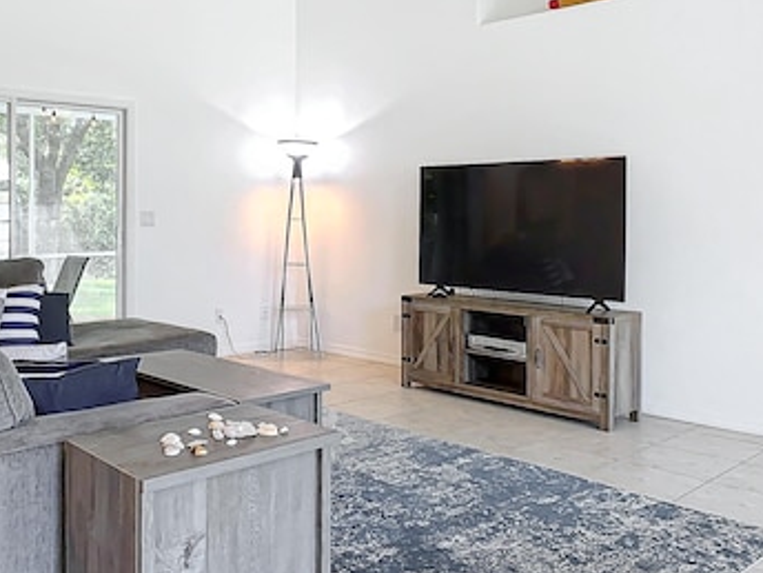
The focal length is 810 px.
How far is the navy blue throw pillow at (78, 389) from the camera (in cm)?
223.0
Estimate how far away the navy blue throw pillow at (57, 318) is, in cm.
419.5
